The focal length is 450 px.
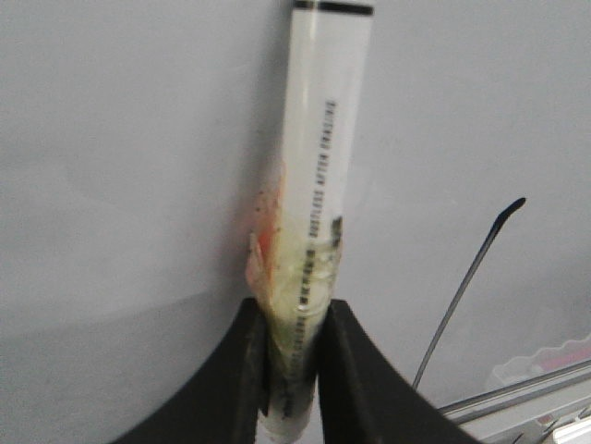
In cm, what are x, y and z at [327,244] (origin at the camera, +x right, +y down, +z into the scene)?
(0.7, 0.9, 9.6)

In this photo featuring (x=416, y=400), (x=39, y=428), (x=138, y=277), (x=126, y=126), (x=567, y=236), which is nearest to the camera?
(x=416, y=400)

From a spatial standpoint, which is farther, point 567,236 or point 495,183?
point 567,236

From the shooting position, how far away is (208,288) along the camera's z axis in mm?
131

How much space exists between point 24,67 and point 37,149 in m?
0.017

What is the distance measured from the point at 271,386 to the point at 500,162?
0.099 meters

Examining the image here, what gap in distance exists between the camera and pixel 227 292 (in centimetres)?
13.5

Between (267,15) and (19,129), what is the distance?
5.2 centimetres

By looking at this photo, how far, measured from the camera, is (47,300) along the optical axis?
0.113m

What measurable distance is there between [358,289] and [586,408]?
1.252 ft

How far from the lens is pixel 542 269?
0.203 meters

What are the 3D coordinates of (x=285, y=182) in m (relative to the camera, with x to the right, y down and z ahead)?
(-0.002, -0.004, 0.094)

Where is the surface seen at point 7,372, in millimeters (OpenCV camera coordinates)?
(-76, 45, 122)

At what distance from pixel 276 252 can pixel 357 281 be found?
6.6 cm

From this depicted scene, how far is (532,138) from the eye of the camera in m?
0.146

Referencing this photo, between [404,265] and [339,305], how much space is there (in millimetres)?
60

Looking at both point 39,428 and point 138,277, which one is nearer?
point 138,277

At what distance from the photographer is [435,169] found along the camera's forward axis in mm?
138

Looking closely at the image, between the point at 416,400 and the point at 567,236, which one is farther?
the point at 567,236

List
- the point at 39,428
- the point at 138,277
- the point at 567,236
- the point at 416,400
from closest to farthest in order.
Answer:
the point at 416,400, the point at 138,277, the point at 39,428, the point at 567,236

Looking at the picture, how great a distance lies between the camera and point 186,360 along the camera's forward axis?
0.481 ft

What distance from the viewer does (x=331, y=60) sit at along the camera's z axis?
8.5 centimetres

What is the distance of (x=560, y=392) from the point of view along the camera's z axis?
34.4cm
